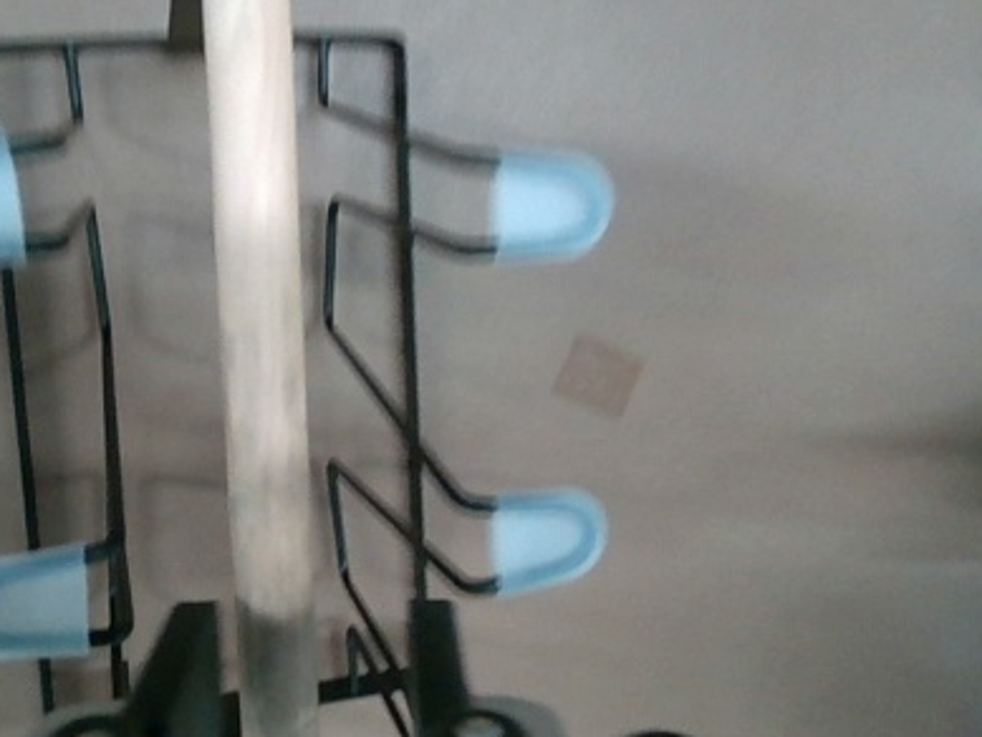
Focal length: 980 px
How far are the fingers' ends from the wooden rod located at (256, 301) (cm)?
I estimate 6.3 cm.
